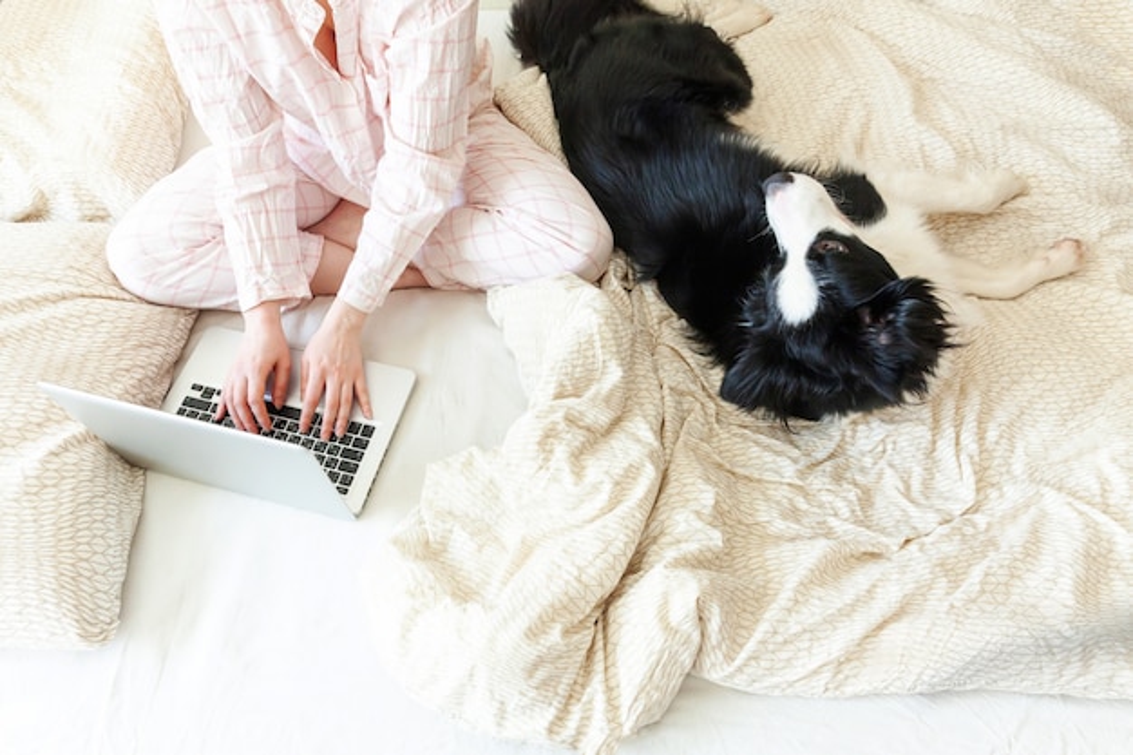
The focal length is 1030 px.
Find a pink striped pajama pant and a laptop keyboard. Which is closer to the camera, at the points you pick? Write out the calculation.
Pink striped pajama pant: pixel (455, 256), depth ≈ 151.0 cm
Laptop keyboard: pixel (288, 431), depth ≈ 136.0 cm
Comparison: 136.0 < 151.0
Closer: laptop keyboard
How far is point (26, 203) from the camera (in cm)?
157.9
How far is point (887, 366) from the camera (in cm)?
126.6
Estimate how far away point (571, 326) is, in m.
1.391
